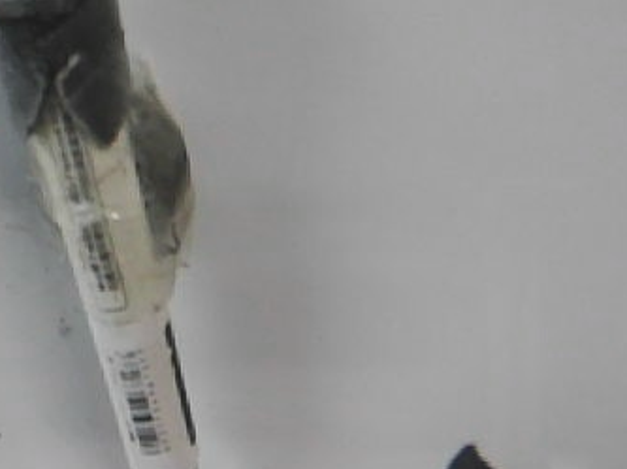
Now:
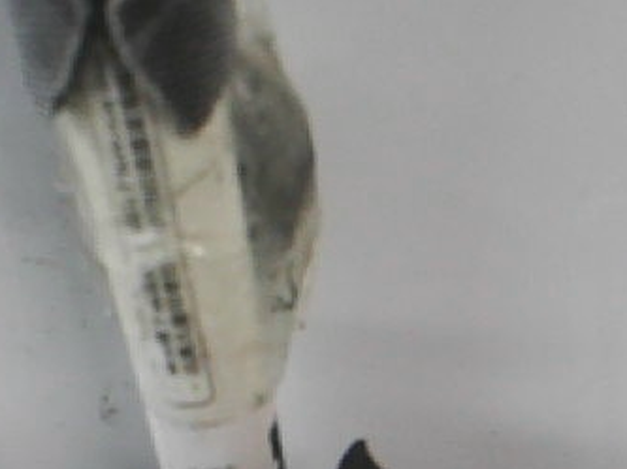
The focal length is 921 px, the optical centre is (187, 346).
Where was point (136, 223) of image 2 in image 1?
[77, 198]
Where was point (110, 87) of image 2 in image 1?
[59, 122]
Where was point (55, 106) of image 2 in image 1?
[28, 132]
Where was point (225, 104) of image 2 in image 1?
[124, 129]
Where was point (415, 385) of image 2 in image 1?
[267, 305]
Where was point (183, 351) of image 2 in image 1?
[107, 276]
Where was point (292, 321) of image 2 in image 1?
[177, 260]
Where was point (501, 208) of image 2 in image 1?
[312, 187]
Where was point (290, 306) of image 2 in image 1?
[175, 250]
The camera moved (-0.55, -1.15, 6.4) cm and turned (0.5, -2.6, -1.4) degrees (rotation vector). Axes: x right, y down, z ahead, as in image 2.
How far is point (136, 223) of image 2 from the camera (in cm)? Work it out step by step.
In image 1: (77, 198)
Lens distortion: small
Corrected for the turn = (77, 198) rotated by (-0.5, 2.6, 1.4) degrees = (123, 205)
Shift in y = 205 - 223 = -18 px
Pixels from centre = 205 - 346 = -141 px
Depth = (focal length * move down - pixels from centre * move ahead) / shift = (921 * (-1.15) - (-141) * 6.4) / (-18) = (-1059.15 - (-902.4)) / (-18) = -156.75 / (-18) = 8.7 cm
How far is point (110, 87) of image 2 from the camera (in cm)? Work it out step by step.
In image 1: (59, 122)
Lens distortion: small
Corrected for the turn = (59, 122) rotated by (-0.5, 2.6, 1.4) degrees = (107, 129)
Shift in y = 129 - 87 = 42 px
Pixels from centre = 129 - 346 = -217 px
Depth = (focal length * move down - pixels from centre * move ahead) / shift = (921 * (-1.15) - (-217) * 6.4) / 42 = (-1059.15 - (-1388.8)) / 42 = 329.65 / 42 = 7.8 cm
